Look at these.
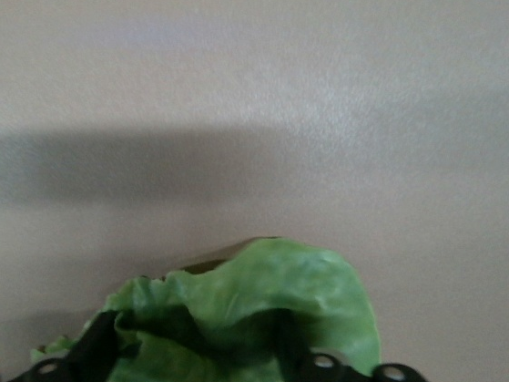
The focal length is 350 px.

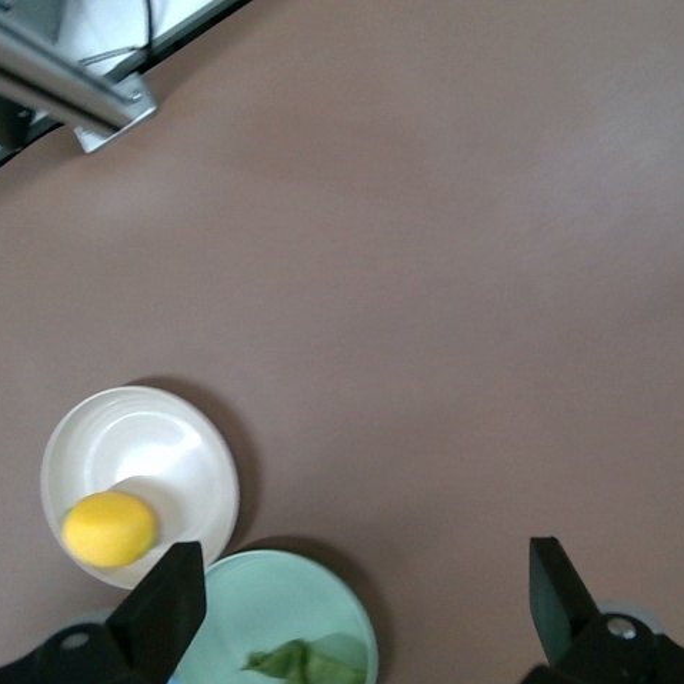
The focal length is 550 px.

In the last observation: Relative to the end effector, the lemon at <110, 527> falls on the left.
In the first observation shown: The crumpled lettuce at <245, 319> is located 0.045 m from the end effector's fingertips.
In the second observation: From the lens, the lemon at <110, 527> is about 0.477 m away.
